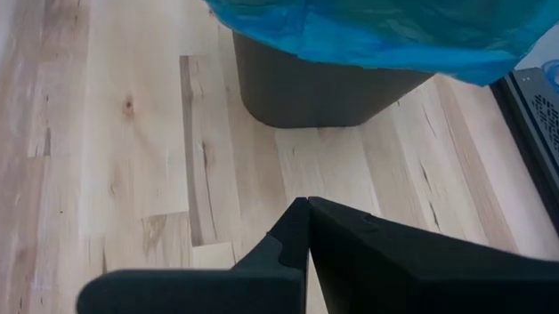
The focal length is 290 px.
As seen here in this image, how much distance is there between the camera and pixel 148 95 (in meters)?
0.287

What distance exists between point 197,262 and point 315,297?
0.343ft

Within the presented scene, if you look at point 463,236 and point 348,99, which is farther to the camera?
point 463,236

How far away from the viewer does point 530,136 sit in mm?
308

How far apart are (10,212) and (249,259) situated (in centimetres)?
27.8

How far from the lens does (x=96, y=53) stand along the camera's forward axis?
29.5cm

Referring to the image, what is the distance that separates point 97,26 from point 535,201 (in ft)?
1.649

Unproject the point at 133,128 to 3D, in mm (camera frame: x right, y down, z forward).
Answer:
(-140, -27, 273)

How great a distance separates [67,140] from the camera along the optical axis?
26.1 centimetres

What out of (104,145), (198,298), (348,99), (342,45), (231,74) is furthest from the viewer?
(231,74)

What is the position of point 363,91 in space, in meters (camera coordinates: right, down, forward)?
(0.064, -0.050, 0.219)

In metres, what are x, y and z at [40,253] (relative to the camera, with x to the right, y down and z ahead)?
(-0.192, 0.078, 0.228)

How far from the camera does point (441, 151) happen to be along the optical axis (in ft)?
1.009

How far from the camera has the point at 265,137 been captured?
11.32 inches

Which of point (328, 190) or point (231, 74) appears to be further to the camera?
point (231, 74)

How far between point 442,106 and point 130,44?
0.352 metres

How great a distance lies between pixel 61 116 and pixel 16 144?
1.68 inches

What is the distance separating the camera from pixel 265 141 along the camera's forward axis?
0.937 ft

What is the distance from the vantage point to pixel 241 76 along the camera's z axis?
243mm

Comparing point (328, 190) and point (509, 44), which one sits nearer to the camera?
point (509, 44)

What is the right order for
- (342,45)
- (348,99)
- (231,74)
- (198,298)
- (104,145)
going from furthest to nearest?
1. (231,74)
2. (104,145)
3. (348,99)
4. (342,45)
5. (198,298)

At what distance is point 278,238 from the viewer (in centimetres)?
7.2

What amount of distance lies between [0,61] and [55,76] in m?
0.053
